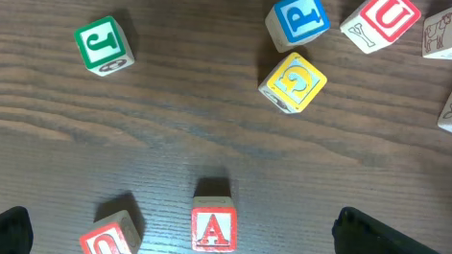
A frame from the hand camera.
The along-axis distance from the fingertips to the cube at (213, 228) works out to 8.2 cm.
The up/down offset of the cube at (213, 228) from the tool axis, in the tool frame, is 8.7 cm down.
To reach the cube at (213, 228), the hand has to go right.
